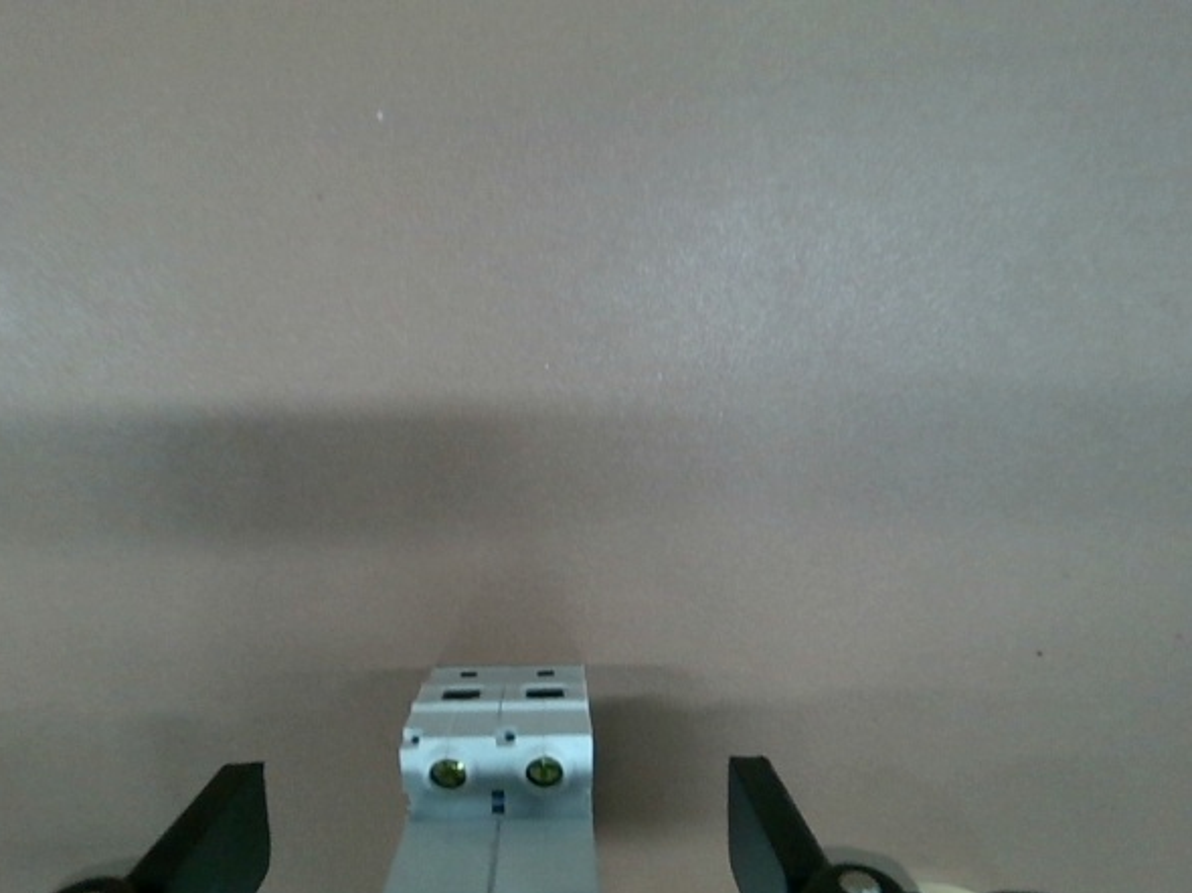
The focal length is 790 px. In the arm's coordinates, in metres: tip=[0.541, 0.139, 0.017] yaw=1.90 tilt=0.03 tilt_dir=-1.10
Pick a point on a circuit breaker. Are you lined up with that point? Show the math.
Circuit breaker: pixel (496, 841)
Where the gripper would land: (497, 774)
Offset right in the image ≈ 0.002 m
Offset up in the image ≈ -0.002 m
Image right, in the arm's axes = (cos(yaw), sin(yaw)) = (cos(1.90), sin(1.90)) = (-0.323, 0.946)
Image up, in the arm's axes = (-sin(yaw), cos(yaw)) = (-0.946, -0.323)
Move = offset right · image right + offset up · image up = 0.002 · (-0.323, 0.946) + (-0.002) · (-0.946, -0.323) = (0.001, 0.003) m
Goal = tip + move = (0.541, 0.139) + (0.001, 0.003) = (0.542, 0.142) m
Length of the move = √(0.001² + 0.003²) = 0.003 m
Lined up (within 0.02 m)? 0.003 < 0.02, so yes
